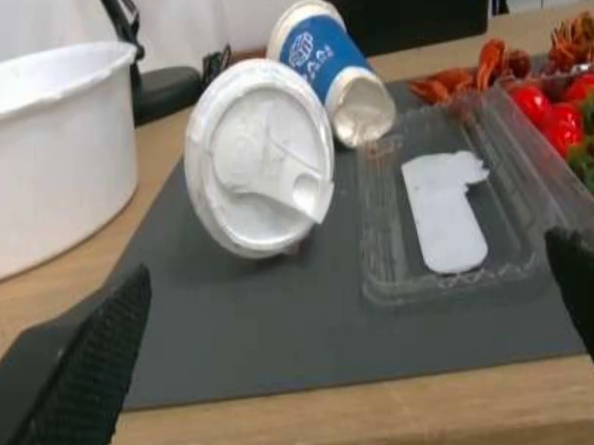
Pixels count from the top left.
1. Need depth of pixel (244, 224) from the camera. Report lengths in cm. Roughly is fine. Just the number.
28
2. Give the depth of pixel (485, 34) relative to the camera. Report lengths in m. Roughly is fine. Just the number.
0.67
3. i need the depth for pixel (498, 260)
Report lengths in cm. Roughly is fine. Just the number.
25
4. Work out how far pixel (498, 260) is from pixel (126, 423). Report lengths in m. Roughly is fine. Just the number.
0.19
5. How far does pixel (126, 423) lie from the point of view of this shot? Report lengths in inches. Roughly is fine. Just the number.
9
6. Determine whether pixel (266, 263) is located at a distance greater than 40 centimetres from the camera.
no
